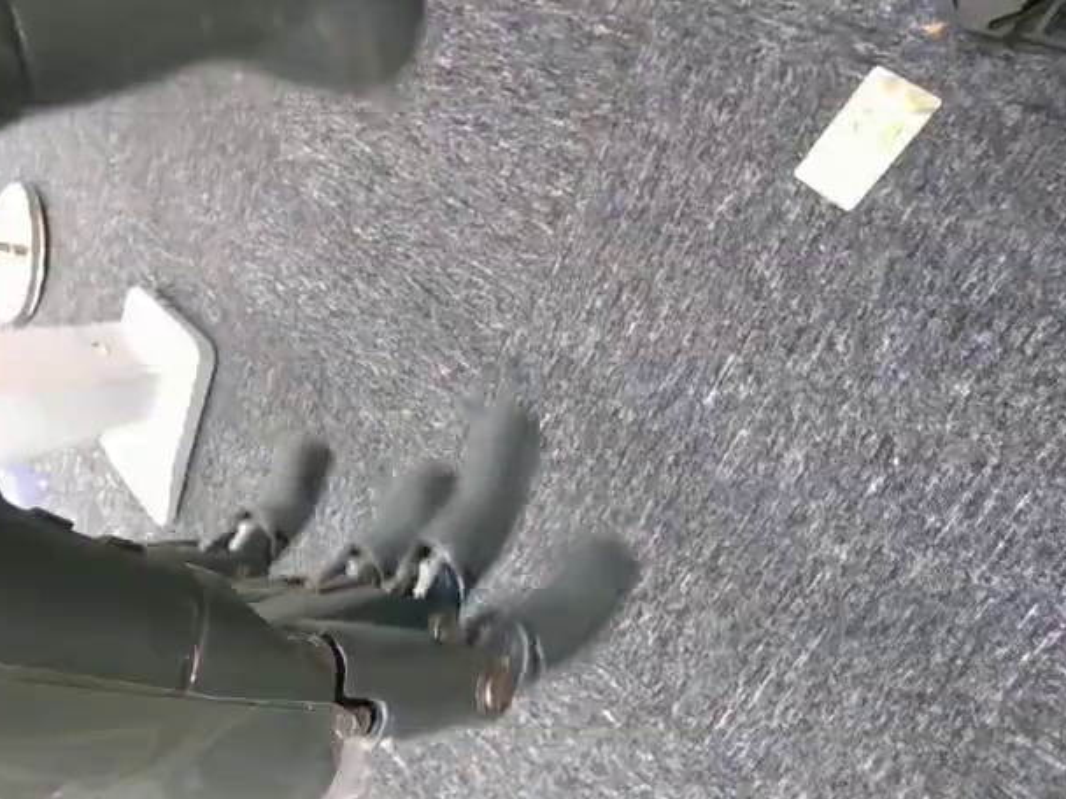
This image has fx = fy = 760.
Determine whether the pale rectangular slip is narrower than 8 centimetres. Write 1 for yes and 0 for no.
1
